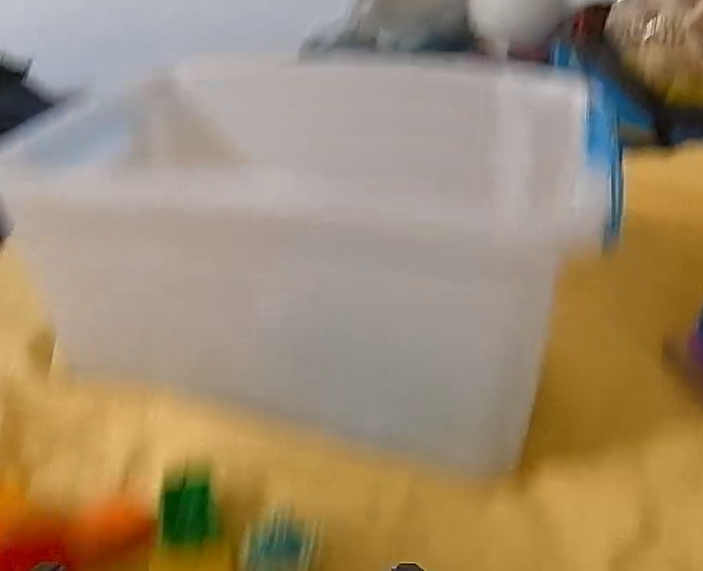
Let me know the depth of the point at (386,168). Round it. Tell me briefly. In camera coordinates, the point at (386,168) has a depth of 37 centimetres.
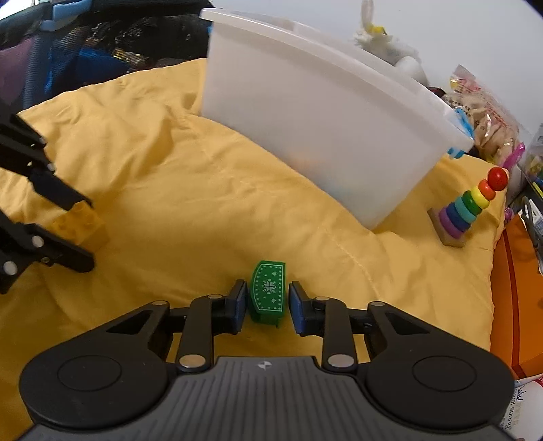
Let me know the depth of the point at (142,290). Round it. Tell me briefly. In camera coordinates, the point at (142,290) has a depth of 14 centimetres.
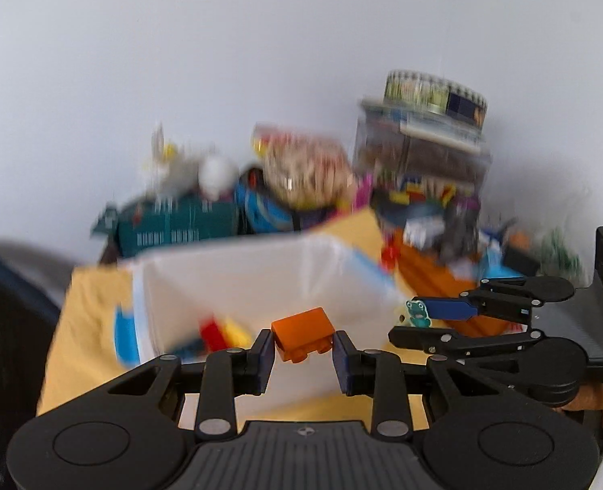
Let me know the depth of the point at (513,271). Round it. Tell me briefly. In camera coordinates, the point at (513,271) has a depth of 38 centimetres.
